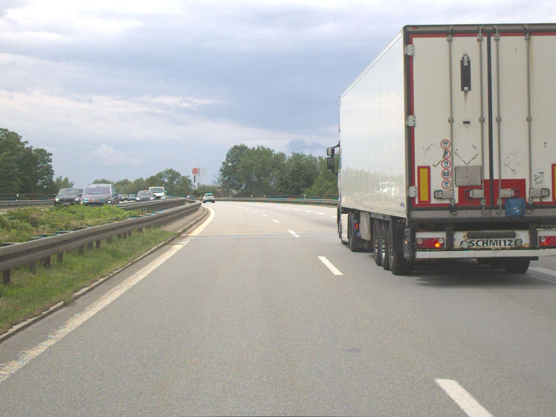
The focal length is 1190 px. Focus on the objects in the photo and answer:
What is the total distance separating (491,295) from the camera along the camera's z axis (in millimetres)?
17543

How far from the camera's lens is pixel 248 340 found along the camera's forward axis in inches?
499

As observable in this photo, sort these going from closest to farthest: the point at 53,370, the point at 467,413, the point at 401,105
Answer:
the point at 467,413 < the point at 53,370 < the point at 401,105

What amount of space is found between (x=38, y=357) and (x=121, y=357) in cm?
80

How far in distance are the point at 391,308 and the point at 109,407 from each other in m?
7.84

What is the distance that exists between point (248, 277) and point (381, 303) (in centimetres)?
581

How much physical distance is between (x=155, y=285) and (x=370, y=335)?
7980 millimetres

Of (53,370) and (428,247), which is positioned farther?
(428,247)

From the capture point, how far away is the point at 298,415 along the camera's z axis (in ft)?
27.7

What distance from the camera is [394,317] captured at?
14.9 metres

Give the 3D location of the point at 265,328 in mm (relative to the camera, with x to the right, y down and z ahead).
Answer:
(-144, 1399, 13975)

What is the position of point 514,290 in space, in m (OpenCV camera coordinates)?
(3.65, 1.26, 18.42)

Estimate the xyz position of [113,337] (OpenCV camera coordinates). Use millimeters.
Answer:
(-1810, 1412, 13111)

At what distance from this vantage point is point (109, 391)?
9.46 meters

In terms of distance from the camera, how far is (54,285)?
17607 mm

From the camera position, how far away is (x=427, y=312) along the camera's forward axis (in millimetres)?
15431

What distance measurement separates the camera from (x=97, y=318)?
15.2 metres

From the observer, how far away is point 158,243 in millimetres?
31922

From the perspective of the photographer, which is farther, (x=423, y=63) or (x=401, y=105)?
(x=401, y=105)

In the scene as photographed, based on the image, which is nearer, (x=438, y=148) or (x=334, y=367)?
(x=334, y=367)

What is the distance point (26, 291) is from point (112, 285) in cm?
363

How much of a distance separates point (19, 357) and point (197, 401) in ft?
10.1

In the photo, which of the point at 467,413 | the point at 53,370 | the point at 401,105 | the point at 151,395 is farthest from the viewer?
the point at 401,105
